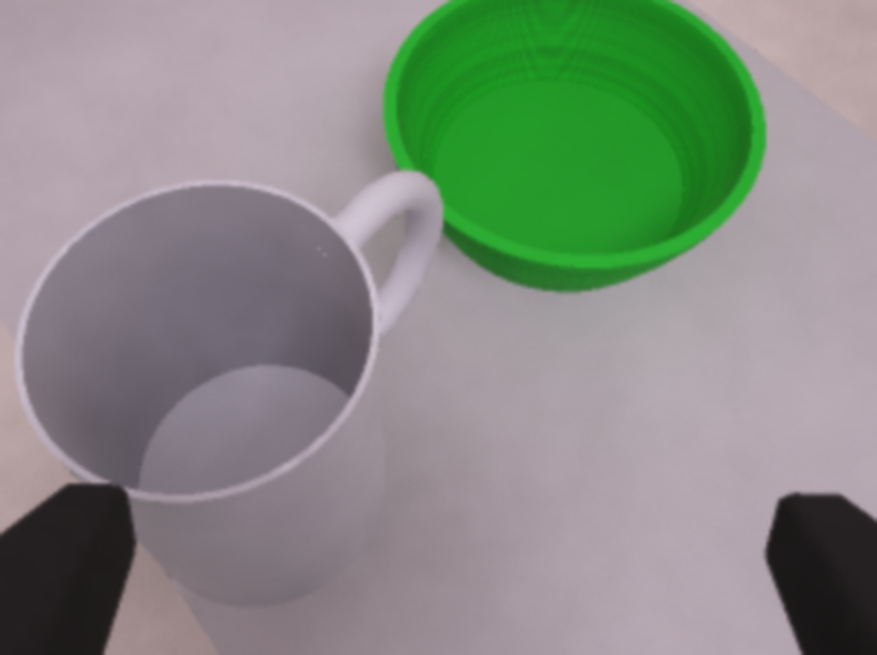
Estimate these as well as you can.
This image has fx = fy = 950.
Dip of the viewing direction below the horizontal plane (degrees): 62
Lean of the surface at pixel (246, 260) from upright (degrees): 1
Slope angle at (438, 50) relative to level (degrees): 73
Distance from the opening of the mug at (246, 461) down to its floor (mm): 91
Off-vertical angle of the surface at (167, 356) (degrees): 1
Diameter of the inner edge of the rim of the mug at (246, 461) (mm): 70
